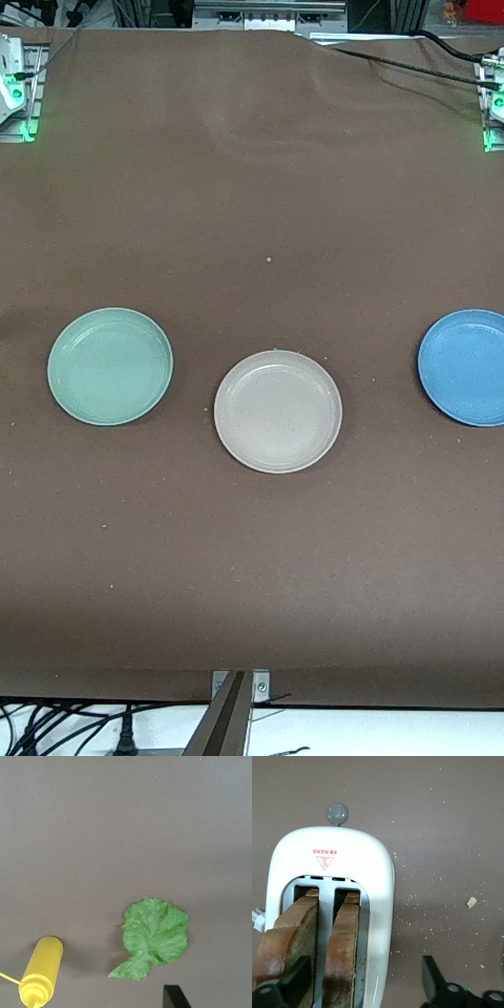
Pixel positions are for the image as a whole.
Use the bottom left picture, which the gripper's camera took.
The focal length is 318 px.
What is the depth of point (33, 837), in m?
0.52
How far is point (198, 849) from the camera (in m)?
0.52
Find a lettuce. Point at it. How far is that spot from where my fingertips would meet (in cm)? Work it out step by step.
Where the fingertips would meet: pixel (73, 991), depth ≈ 16.4 cm
Lettuce: pixel (157, 935), depth ≈ 53.9 cm
Ahead = object depth − fingertip depth = 53.9 − 16.4 = 37.5 cm
Right of the fingertips ≈ 11.8 cm
Down from the fingertips ≈ 4.1 cm
Straight-line distance = √(ahead² + right² + down²) = √(37.5² + 11.8² + 4.1²) = 39.5 cm
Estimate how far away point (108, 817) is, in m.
0.51
